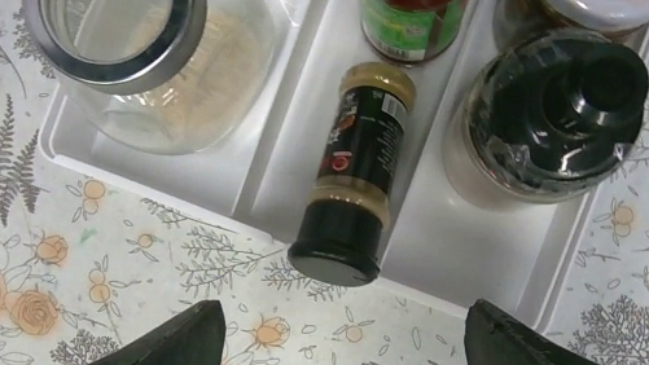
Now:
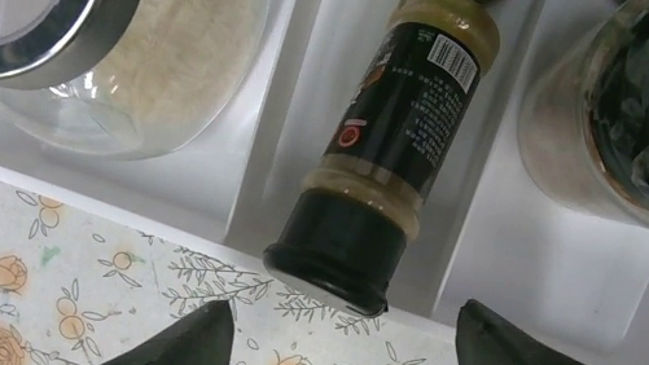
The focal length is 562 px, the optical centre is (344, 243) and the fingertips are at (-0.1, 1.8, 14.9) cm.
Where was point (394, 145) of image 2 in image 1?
[364, 164]
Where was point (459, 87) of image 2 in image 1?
[400, 127]
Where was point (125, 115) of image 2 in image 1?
[164, 124]
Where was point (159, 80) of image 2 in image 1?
[192, 103]
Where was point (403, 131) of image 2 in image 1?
[373, 156]
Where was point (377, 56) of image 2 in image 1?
[345, 105]
